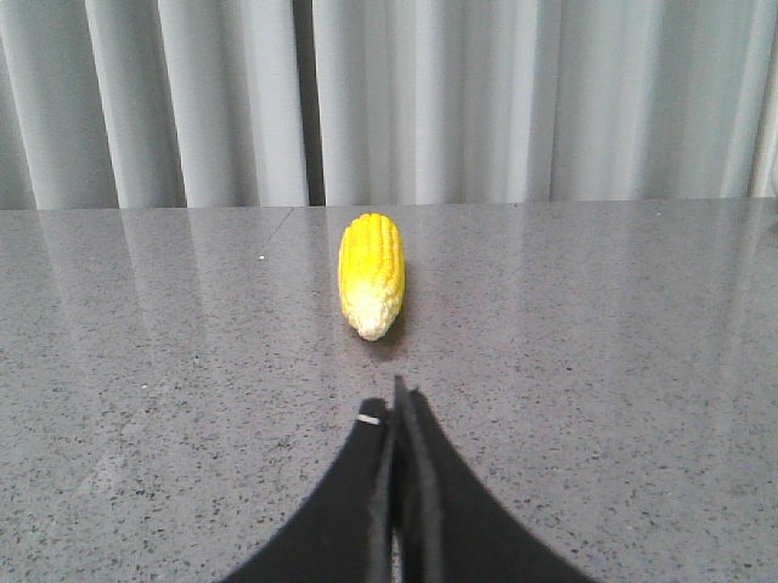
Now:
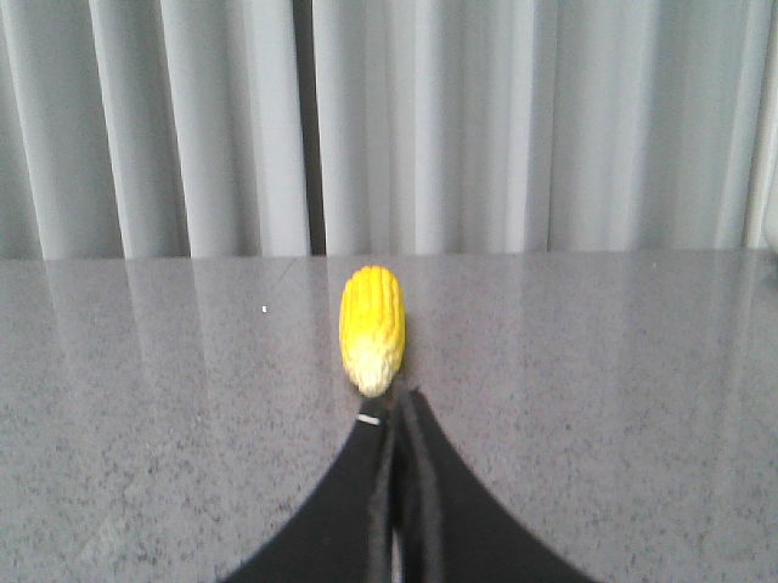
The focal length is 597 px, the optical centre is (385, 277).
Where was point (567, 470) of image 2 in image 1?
[567, 409]
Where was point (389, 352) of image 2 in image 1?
[388, 296]
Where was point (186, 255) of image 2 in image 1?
[183, 206]
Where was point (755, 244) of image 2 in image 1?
[761, 193]
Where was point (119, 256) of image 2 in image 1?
[114, 207]
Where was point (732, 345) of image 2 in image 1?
[736, 290]
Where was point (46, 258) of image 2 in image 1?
[40, 208]
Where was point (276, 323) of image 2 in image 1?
[274, 270]
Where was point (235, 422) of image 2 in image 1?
[233, 364]
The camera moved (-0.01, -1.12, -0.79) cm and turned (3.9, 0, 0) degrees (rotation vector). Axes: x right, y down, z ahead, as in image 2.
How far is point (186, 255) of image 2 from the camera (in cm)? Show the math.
Same point in image 1: (183, 206)
Lens distortion: small
With the camera's turn undone = (183, 206) rotated by (-3.9, 0, 0) degrees = (184, 247)
Shift in y = 247 - 255 = -8 px, too small to triangulate
Depth: about 80.4 cm
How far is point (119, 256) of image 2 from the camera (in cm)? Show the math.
Same point in image 1: (114, 207)
Lens distortion: small
With the camera's turn undone = (114, 207) rotated by (-3.9, 0, 0) degrees = (116, 248)
Shift in y = 248 - 256 = -8 px, too small to triangulate
Depth: about 80.0 cm
